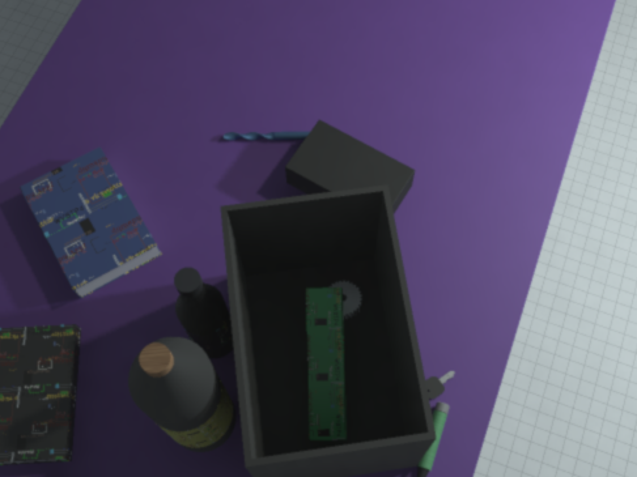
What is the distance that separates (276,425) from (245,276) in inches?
8.40

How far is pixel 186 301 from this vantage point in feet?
3.018

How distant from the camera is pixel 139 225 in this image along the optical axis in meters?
1.138

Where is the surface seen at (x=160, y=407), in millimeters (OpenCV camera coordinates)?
(-161, 172, 821)

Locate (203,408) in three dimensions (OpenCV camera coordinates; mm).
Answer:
(-123, 182, 859)

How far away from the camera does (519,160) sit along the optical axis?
1208 millimetres

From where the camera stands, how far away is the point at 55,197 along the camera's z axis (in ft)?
3.795

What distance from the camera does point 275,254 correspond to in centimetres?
108.0

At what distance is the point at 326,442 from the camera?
104.5cm

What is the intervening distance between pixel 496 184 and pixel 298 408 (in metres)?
0.443

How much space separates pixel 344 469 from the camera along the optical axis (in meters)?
0.961

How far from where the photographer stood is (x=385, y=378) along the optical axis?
3.533 feet

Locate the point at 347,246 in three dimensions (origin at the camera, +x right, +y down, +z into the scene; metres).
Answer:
(0.039, 0.011, 1.089)

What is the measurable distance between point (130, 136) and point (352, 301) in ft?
1.431

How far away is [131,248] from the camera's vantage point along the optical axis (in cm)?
112.4
